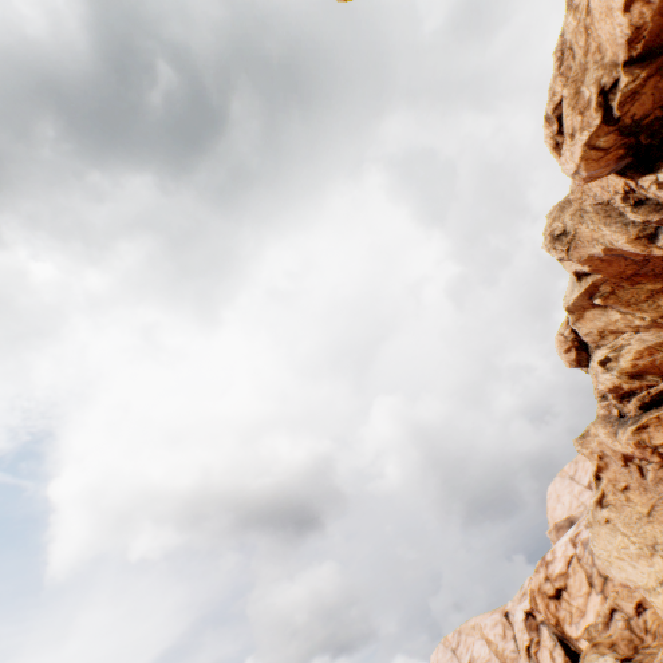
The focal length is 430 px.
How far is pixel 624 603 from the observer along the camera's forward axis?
4238 centimetres

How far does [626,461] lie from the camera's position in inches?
1347

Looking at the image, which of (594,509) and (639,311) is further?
(594,509)

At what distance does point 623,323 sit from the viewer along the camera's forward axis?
26434mm

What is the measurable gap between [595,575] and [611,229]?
48.9m

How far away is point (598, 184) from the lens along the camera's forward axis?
1794 cm

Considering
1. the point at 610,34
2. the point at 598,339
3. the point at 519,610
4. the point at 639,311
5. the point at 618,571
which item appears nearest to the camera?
the point at 610,34

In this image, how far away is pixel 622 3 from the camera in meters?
10.5

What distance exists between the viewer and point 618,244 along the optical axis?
63.9 feet

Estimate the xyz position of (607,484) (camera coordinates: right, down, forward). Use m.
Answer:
(23.48, 12.81, 37.19)

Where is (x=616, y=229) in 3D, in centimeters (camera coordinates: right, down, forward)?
(1297, -471, 1929)

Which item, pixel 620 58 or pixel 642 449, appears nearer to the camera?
pixel 620 58

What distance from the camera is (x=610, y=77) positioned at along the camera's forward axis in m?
12.3

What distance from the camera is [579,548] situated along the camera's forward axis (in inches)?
2128

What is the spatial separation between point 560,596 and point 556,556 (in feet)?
14.3

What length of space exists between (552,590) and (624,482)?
28485mm

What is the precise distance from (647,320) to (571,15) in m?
18.2

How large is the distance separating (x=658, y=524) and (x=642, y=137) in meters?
32.9

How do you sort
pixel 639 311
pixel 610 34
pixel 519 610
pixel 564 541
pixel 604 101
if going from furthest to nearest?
1. pixel 519 610
2. pixel 564 541
3. pixel 639 311
4. pixel 604 101
5. pixel 610 34

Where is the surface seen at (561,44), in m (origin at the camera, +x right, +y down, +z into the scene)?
(8.75, -10.95, 15.77)

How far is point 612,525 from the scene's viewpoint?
38582 millimetres

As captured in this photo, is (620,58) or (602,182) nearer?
(620,58)

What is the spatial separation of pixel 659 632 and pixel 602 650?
17.3ft
